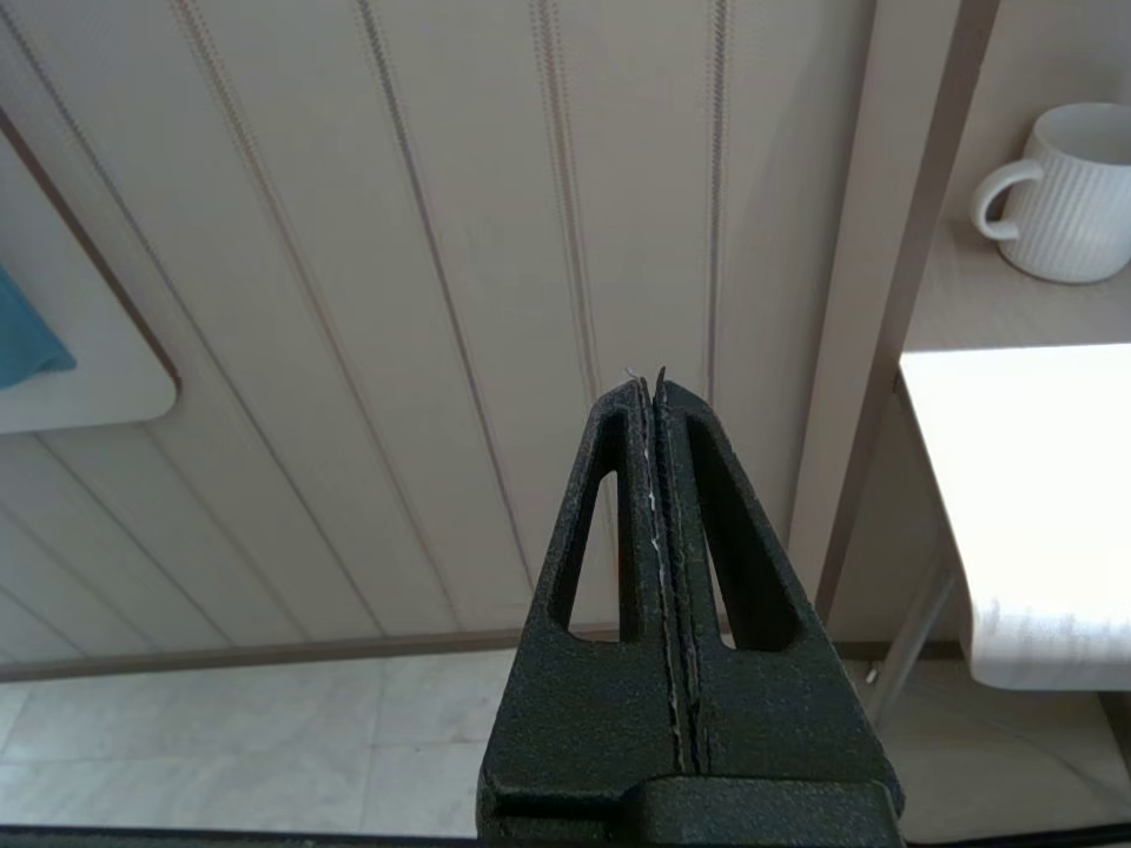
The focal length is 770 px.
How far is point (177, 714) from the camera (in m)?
1.015
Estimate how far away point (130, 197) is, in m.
0.562
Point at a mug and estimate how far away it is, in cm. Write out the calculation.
Position in the image: (1083, 190)
Opposite edges: (1028, 274), (1115, 104)
Size in the image = √((1115 − 1028)² + (274 − 104)²) = 191 px
Real size ≈ 11.8 cm
Distance from the camera = focal length × real size ÷ size in the image = 770 × 11.8 ÷ 191 = 47.6 cm
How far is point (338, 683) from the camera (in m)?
1.019
